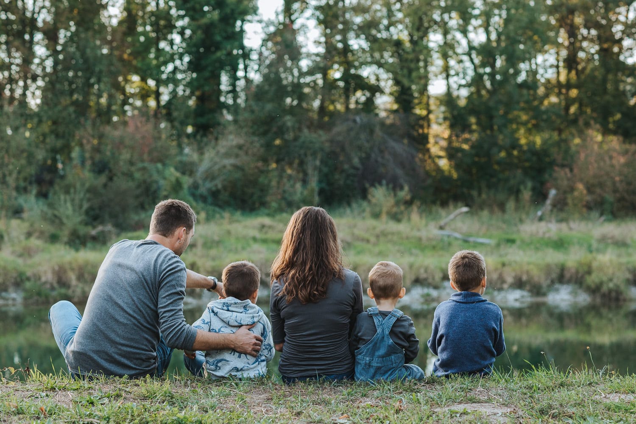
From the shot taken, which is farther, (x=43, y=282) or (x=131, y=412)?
(x=43, y=282)

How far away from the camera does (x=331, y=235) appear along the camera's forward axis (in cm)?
363

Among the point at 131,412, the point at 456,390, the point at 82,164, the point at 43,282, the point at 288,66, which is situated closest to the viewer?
the point at 131,412

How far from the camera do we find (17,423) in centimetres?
266

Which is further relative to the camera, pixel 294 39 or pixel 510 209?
pixel 294 39

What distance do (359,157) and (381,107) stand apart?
13.9ft

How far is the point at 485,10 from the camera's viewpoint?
71.4 feet

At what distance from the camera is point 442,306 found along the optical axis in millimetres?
3852

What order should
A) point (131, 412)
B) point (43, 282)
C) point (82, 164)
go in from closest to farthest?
point (131, 412) → point (43, 282) → point (82, 164)

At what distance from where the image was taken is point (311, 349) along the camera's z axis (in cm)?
366

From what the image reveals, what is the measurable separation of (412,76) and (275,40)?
5281mm

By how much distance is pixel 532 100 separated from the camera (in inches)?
885

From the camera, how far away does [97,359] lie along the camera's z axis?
11.2ft

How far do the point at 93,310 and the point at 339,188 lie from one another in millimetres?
17207

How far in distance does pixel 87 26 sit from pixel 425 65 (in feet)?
41.3

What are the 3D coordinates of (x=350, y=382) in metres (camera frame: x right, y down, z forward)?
(0.20, 1.07, 3.68)

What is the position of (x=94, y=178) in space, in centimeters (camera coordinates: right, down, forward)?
(-578, -87, 1516)

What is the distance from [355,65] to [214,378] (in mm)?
20135

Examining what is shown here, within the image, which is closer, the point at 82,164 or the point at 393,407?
the point at 393,407

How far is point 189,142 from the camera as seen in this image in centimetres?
1942

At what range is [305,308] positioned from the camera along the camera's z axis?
3.59m

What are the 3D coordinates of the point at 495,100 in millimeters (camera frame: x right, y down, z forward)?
(6563, -4117, 21641)

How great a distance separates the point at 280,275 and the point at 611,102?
2292cm
